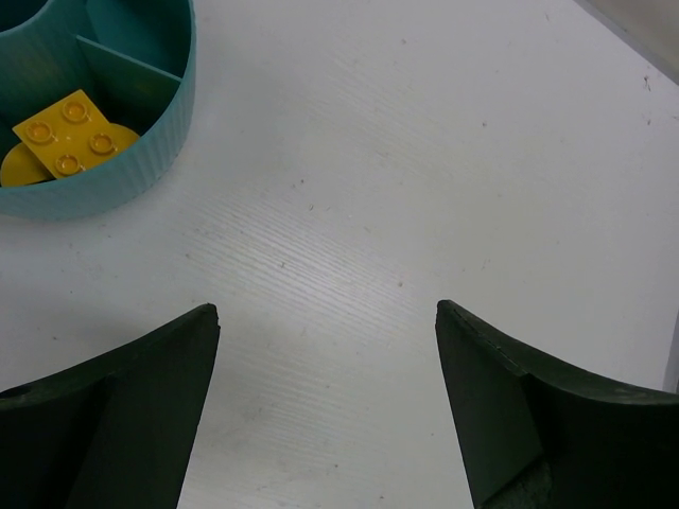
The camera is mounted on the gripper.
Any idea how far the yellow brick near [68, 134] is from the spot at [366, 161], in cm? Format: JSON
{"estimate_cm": 18.7}
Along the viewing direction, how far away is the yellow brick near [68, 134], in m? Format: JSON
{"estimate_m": 0.172}
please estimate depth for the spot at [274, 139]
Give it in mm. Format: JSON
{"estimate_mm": 284}
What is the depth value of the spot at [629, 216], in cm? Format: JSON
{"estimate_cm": 38.7}
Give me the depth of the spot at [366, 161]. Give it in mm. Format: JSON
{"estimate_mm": 304}
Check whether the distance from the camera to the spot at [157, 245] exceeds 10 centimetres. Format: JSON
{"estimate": true}
